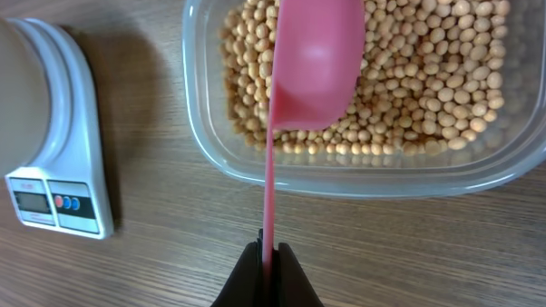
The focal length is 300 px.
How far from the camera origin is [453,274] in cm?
18.1

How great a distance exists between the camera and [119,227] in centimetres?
29.8

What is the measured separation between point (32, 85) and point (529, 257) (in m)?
0.360

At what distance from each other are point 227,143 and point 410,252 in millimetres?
136

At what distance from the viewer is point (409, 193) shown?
4.65 inches

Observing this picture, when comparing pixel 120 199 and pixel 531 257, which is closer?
pixel 531 257

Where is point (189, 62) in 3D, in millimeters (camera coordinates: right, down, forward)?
(-44, -47, 151)

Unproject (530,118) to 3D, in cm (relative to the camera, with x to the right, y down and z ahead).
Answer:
(9.2, -1.2, 10.5)

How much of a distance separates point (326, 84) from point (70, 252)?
0.370 meters

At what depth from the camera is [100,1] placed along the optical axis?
270mm

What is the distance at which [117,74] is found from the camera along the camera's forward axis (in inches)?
10.74

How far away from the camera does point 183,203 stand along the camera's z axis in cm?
26.0

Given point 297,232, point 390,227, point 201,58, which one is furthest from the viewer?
point 297,232

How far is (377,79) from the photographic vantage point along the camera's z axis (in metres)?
0.153

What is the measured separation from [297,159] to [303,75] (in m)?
0.056

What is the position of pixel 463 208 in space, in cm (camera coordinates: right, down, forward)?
(11.3, 3.2, 17.5)

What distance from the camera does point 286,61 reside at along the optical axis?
0.343ft

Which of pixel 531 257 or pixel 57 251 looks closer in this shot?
pixel 531 257

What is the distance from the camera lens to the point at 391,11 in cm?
14.3

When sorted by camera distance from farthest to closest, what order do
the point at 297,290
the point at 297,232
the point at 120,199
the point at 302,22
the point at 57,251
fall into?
the point at 57,251 > the point at 120,199 > the point at 297,232 > the point at 302,22 > the point at 297,290

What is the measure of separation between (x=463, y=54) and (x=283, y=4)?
0.299 feet

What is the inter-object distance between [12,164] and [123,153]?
85 mm
